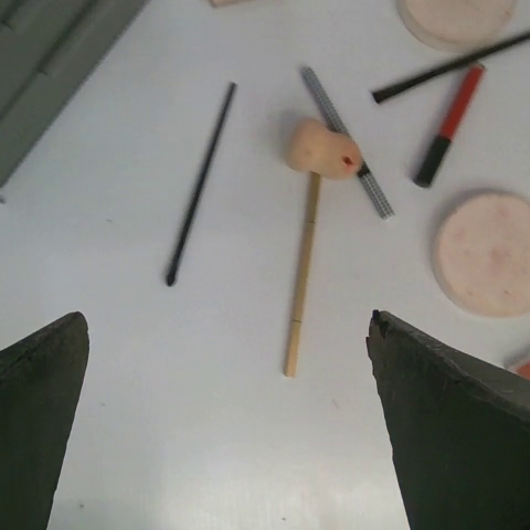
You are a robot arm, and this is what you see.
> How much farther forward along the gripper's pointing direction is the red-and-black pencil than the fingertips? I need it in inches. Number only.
8.2
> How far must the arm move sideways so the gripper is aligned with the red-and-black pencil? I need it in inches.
6.1 right
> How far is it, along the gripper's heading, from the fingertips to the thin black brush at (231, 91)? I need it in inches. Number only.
10.2
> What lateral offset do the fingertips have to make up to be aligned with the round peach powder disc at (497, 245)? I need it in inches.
7.6 right
